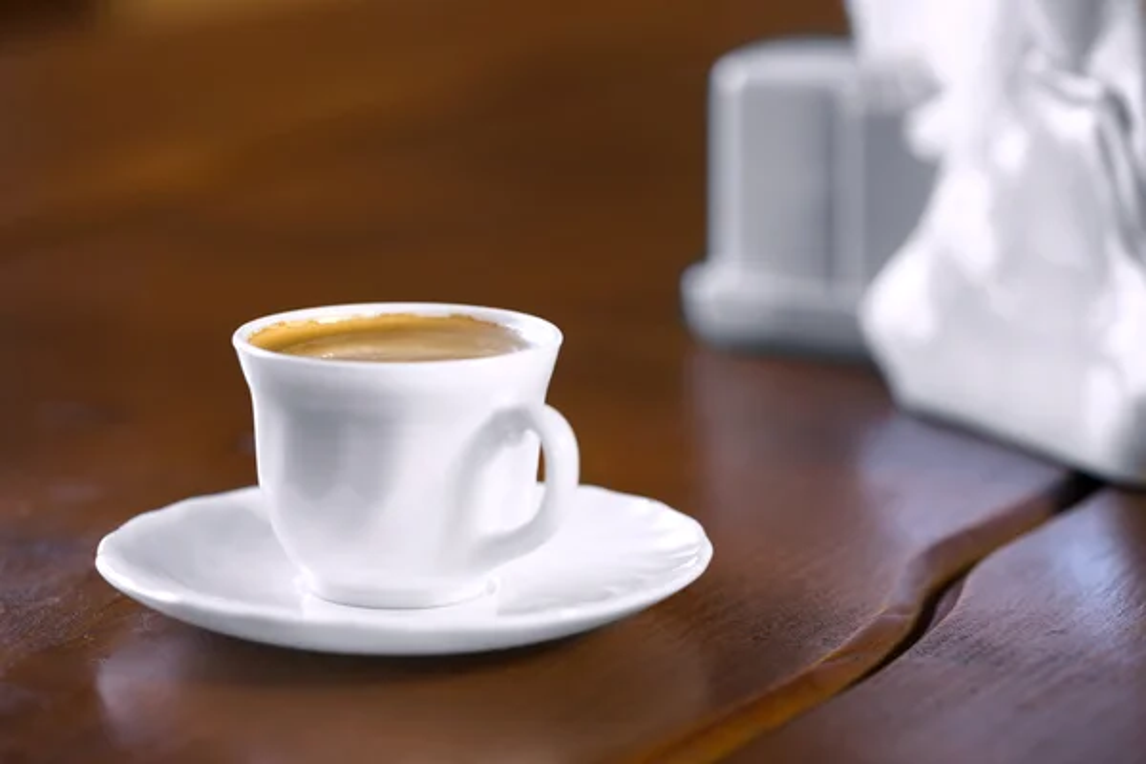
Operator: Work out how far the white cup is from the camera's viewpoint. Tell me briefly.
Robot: Estimated at 69.9cm.
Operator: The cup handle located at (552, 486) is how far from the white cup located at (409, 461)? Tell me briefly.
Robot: Just about 3.3cm.
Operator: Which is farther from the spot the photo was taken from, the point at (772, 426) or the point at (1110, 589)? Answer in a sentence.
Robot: The point at (772, 426) is more distant.
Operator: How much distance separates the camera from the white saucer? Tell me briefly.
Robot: Roughly 71.1cm from the viewpoint.
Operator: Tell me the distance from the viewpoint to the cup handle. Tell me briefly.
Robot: Somewhere near 70.1cm.
